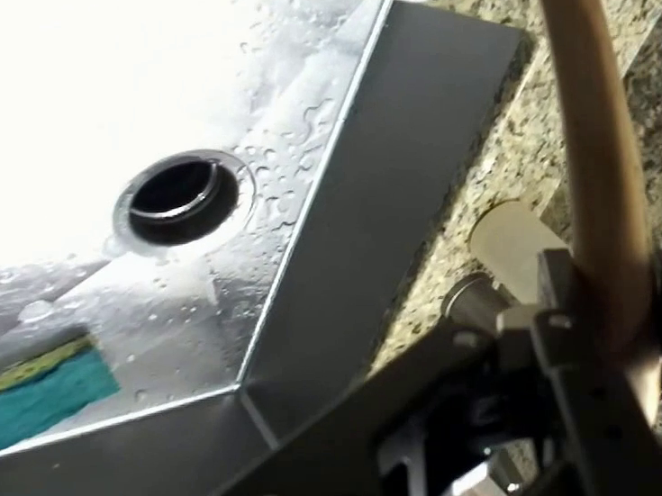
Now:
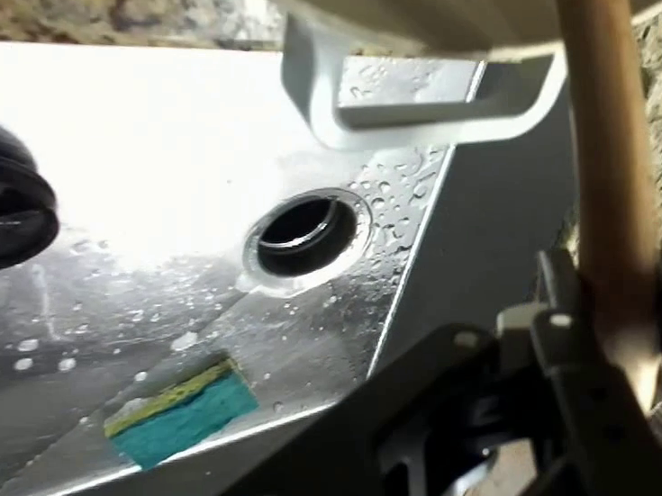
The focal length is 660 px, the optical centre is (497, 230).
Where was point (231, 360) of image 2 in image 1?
[90, 336]
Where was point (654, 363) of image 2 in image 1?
moved
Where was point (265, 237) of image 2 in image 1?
[138, 200]
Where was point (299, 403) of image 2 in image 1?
[165, 393]
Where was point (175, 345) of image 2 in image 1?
[24, 314]
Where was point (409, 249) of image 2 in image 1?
[293, 226]
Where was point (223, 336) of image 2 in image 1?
[83, 307]
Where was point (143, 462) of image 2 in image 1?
out of view
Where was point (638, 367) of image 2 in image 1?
moved
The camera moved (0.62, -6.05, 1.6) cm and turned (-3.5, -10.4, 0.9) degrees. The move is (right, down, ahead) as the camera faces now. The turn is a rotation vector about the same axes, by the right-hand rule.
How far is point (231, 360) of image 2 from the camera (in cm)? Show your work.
In image 1: (90, 336)
Lens distortion: small
With the camera's turn undone = (90, 336) rotated by (3.5, 10.4, -0.9) degrees = (244, 292)
Disparity in y = 292 − 360 = -68 px
Pixels from centre = 292 − 230 = 62 px
Depth = (focal length × move down − pixels from centre × move ahead) / disparity = (660 × (-6.05) − 62 × 1.6) / (-68) = (-3993 − 99.2) / (-68) = -4092.2 / (-68) = 60.2 cm
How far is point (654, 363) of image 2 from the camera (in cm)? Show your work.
In image 1: it moved, so can't triangulate
Depth ≈ 15.1 cm
